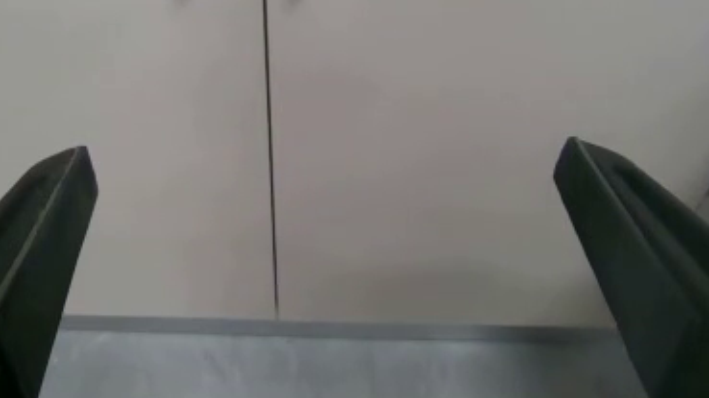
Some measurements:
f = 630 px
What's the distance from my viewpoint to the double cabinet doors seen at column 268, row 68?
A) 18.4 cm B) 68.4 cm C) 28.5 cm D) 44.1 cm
D

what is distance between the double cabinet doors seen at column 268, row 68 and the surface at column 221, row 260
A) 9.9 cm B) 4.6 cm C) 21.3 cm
C

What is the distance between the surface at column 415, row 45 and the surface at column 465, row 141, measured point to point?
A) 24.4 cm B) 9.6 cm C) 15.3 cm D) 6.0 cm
B

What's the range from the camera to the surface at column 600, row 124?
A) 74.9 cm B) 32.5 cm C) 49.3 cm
C

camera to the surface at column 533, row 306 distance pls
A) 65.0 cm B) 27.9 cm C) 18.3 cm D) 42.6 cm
A

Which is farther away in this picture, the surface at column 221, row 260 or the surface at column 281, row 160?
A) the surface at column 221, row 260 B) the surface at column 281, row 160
A

